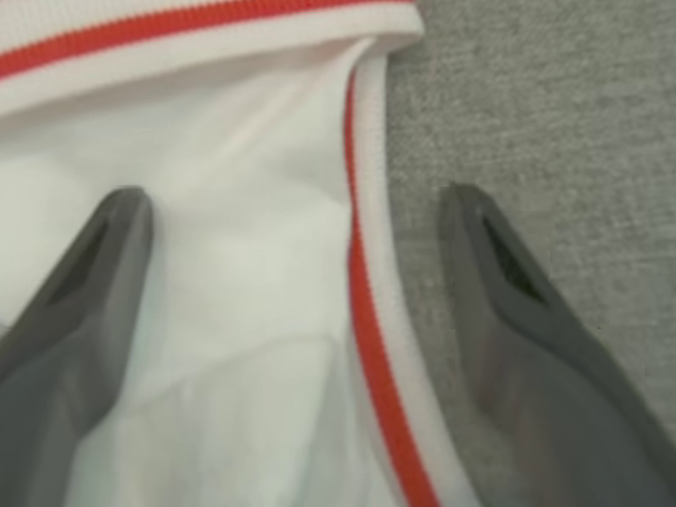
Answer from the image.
Operator: Taking the point at (558, 424) as the closer one, how much farther is the point at (558, 289)? Reply in plain English.
Robot: The point at (558, 289) is 0.020 m farther back.
Operator: Depth of the point at (25, 380) from the viewer? Reply in plain English.
Robot: Estimated at 0.073 m.
Operator: How far away from the viewer does the point at (541, 36) sit? Reply in plain English.
Robot: It's about 0.104 m away.
